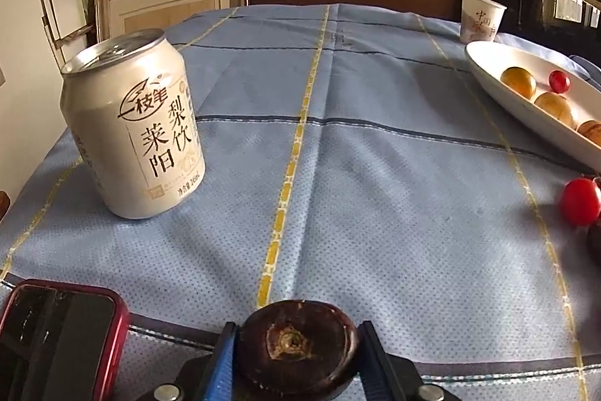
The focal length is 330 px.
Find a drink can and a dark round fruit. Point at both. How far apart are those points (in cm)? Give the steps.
Drink can: at (128, 113), depth ≈ 11.7 cm
Dark round fruit: at (295, 350), depth ≈ 10.7 cm
Offset in the image plane ≈ 11.5 cm
Depth offset = 11.7 - 10.7 = 1.0 cm
Total distance = √(offset in the image plane² + depth offset²) = √(11.5² + 1.0²) = 11.5 cm
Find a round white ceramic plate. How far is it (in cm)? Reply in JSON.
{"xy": [488, 58], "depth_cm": 28.6}
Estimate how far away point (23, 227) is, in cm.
16.1
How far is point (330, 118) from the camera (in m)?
0.222
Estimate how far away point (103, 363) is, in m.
0.110
